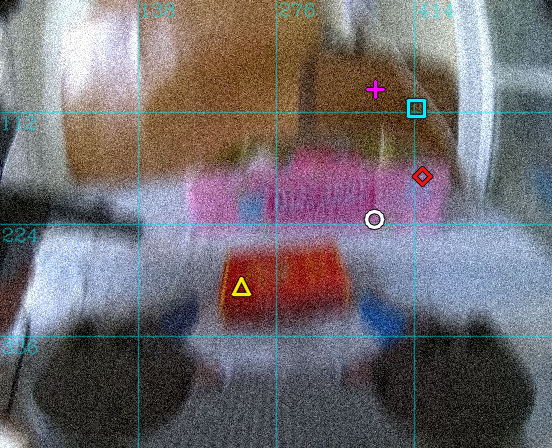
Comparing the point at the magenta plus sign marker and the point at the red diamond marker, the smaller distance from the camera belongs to the point at the red diamond marker.
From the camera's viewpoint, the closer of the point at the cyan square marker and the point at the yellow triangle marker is the point at the yellow triangle marker.
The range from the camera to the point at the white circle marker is 26.2 centimeters.
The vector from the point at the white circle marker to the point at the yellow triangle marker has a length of 16.5 centimeters.
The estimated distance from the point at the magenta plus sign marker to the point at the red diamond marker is 32.7 centimeters.
